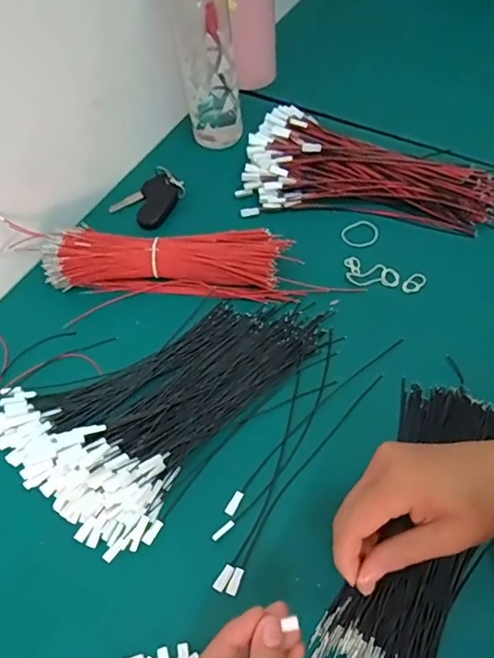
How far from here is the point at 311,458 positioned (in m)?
0.416

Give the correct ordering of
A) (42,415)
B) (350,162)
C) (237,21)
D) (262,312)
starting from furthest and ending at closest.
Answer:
1. (237,21)
2. (350,162)
3. (262,312)
4. (42,415)

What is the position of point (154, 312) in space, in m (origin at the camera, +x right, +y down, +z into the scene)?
(-0.090, -0.012, 0.515)

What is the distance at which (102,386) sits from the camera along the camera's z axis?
46.1 cm

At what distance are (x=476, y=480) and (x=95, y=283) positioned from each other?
40.0 centimetres

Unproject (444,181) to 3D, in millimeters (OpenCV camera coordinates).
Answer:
(204, -147, 549)

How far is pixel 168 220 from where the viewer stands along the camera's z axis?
0.603m

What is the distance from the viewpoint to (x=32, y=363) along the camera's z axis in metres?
0.489

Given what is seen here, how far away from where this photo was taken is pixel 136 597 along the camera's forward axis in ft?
1.174

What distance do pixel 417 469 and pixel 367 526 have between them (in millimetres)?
44

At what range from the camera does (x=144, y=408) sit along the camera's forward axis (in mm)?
437

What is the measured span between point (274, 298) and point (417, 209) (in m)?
0.183

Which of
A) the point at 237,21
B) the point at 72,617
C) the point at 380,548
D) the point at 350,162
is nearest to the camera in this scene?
the point at 380,548

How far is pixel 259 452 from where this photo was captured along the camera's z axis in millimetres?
415

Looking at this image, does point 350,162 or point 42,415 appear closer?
point 42,415

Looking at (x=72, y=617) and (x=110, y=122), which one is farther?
(x=110, y=122)

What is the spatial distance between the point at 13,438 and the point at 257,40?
54.0 centimetres

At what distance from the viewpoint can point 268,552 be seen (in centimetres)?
36.7

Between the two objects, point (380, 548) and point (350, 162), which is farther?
point (350, 162)

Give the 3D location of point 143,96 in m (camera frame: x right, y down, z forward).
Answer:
(-0.114, -0.252, 0.619)

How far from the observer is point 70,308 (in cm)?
53.0

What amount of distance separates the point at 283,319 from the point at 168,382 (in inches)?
4.81

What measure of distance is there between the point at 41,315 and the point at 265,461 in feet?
0.912
